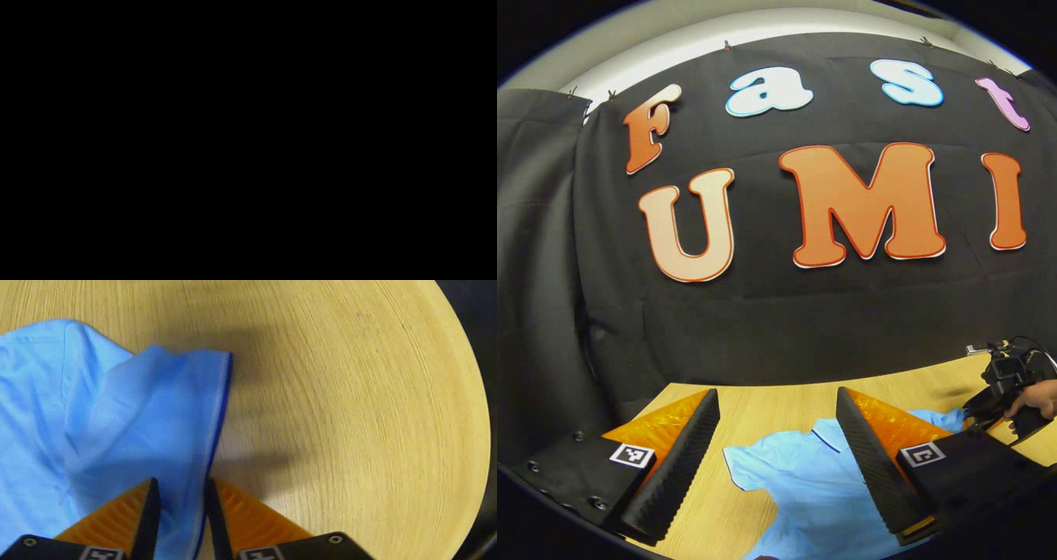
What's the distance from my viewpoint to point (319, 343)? 0.170 meters
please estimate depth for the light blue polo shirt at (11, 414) 0.120 meters
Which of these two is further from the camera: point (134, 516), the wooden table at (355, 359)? the wooden table at (355, 359)
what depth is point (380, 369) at 0.178 meters
